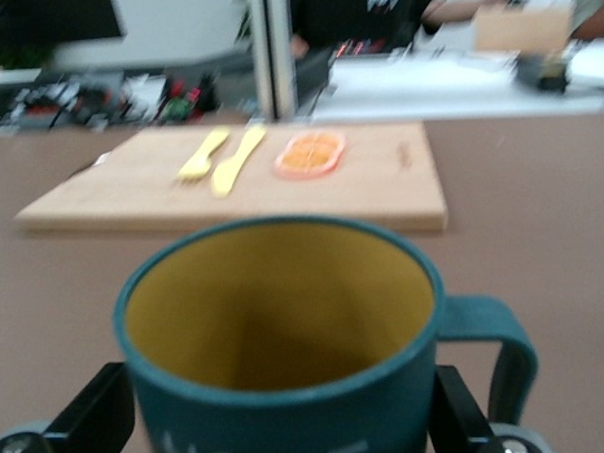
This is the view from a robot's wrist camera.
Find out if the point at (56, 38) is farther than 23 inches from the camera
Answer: Yep.
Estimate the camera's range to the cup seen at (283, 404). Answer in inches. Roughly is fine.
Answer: Approx. 4 inches.
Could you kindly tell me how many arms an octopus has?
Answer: An octopus has eight arms.
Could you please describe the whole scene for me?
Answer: A teal mug with a yellowish interior is held between black gripper jaws in the foreground, above a brown tabletop. Behind it, a light wooden board holds a yellow toy-like fork and knife and an orange citrus slice. The blurry background shows a cluttered work area with a white table and part of a person.
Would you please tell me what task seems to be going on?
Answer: Gripping or moving a mug
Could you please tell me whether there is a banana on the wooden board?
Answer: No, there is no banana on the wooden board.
